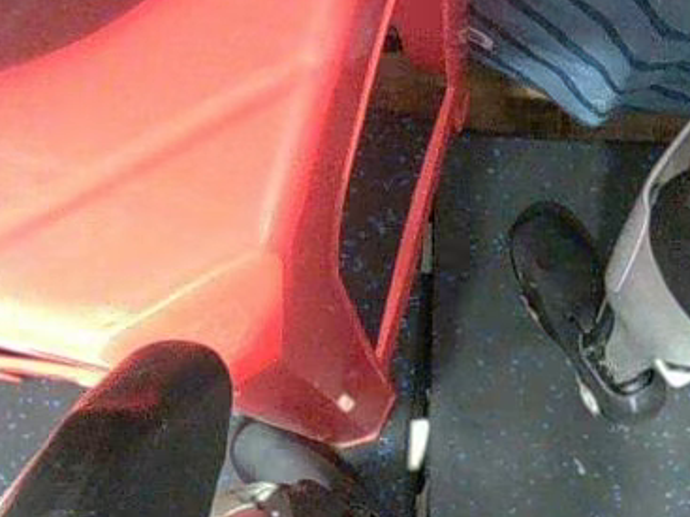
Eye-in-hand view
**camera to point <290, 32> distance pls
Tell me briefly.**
Approximately 22.4 centimetres.

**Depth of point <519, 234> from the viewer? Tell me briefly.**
About 64.5 centimetres from the camera.

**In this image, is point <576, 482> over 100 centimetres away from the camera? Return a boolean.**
False

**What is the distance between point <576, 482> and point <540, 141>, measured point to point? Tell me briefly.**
approx 29.8 centimetres

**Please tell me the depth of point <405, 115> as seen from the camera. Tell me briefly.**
Close to 66.8 centimetres.

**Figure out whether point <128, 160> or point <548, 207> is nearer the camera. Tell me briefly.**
That's point <128, 160>.

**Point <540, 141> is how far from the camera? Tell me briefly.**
Depth: 65.6 centimetres.

